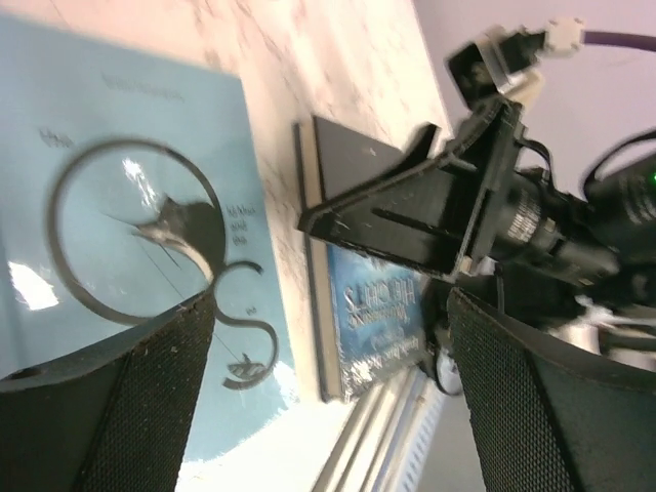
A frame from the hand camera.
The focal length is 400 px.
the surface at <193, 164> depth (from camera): 22.1 cm
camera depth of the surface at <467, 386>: 12.6 cm
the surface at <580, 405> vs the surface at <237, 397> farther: The surface at <237, 397>
